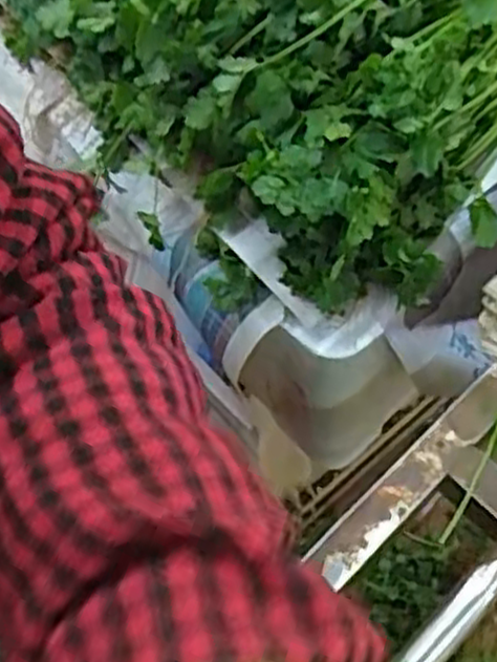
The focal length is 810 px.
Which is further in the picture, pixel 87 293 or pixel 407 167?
pixel 407 167

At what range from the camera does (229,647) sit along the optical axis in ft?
0.662

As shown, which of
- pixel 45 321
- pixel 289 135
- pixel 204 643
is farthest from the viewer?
pixel 289 135

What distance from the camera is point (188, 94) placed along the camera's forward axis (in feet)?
1.542

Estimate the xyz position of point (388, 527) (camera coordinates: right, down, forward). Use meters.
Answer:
(0.078, 0.109, 0.452)

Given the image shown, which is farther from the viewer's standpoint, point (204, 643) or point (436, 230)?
point (436, 230)

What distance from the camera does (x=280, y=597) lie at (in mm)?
215

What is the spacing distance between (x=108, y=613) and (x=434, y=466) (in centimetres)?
28.4

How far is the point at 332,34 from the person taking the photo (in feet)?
1.526

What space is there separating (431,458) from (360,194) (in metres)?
0.158

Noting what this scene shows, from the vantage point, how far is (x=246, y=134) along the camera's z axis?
0.461 metres

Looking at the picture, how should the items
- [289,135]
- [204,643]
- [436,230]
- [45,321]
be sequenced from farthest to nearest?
[436,230] > [289,135] > [45,321] > [204,643]

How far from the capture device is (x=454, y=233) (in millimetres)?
538

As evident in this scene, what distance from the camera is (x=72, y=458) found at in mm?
244

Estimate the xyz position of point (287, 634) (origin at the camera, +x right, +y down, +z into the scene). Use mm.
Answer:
(10, 78, 212)

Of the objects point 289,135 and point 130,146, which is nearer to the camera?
point 289,135

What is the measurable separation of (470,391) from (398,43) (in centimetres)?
21.7

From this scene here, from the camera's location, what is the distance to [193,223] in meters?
0.540

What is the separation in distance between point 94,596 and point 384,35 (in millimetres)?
378

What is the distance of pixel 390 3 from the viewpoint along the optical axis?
0.476 m

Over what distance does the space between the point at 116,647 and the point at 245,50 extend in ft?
1.179

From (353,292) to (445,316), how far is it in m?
0.116

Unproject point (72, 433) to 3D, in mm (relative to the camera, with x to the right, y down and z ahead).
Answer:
(-52, 31, 249)
